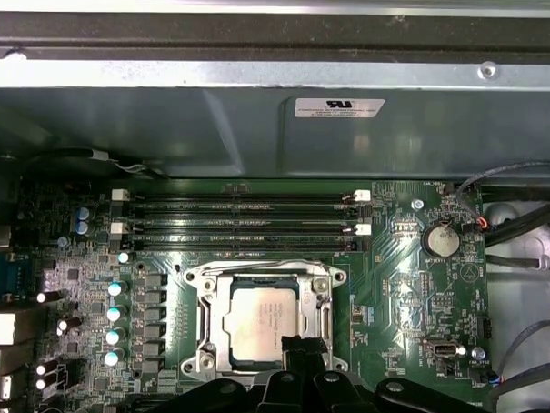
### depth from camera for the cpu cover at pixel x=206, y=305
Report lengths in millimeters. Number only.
221

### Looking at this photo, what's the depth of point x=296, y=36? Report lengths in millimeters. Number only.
87

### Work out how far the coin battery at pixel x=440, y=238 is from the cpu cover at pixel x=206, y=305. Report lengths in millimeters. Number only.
152

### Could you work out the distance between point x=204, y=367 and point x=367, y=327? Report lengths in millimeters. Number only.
103

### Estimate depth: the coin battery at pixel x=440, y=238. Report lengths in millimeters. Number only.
224

